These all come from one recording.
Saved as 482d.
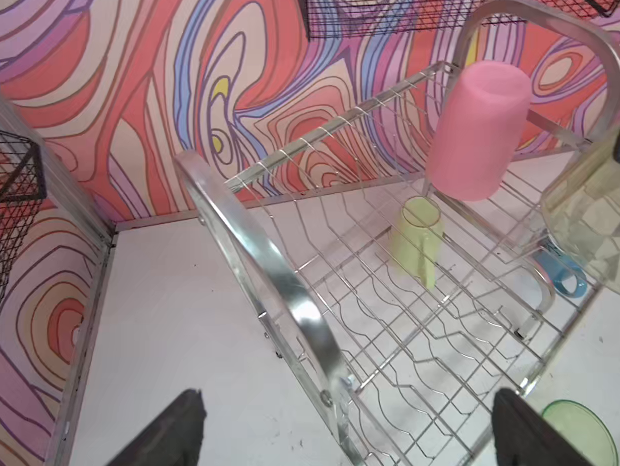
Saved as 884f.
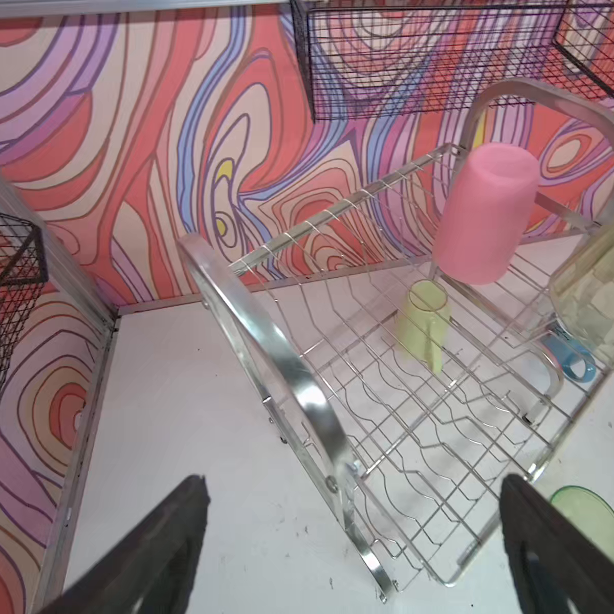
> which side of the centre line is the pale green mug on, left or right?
right
